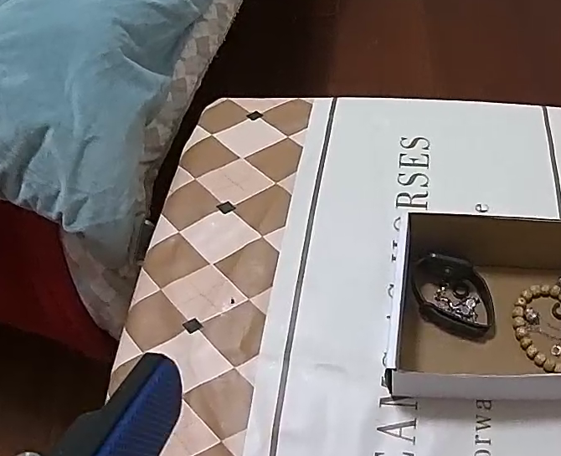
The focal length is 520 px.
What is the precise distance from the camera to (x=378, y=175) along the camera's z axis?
0.471 m

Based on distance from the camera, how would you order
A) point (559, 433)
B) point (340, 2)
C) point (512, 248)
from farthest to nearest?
point (340, 2)
point (512, 248)
point (559, 433)

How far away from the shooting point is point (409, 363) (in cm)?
36.7

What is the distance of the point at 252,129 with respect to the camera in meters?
0.535

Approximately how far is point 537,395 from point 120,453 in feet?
1.022

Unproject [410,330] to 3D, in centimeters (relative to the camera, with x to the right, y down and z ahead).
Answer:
(9.8, 8.0, 38.0)

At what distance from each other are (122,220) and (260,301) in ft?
0.541

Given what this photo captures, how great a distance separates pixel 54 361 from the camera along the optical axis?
92.4 centimetres

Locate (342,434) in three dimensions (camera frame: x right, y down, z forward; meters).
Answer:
(0.041, 0.150, 0.350)

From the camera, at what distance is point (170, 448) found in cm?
36.6

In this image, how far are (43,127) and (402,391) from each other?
37.6 centimetres

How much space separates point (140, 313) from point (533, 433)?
334 mm

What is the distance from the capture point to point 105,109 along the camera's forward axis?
0.461m

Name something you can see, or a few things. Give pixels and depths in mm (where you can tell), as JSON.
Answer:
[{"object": "wooden bead bracelet", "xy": [548, 327]}, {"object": "black band", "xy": [454, 294]}, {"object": "checked tablecloth", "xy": [239, 279], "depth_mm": 437}]

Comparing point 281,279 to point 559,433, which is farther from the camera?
point 281,279

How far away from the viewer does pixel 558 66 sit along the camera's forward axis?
3.706 feet

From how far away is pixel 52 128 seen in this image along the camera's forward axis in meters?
0.434

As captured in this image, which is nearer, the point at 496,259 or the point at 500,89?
the point at 496,259
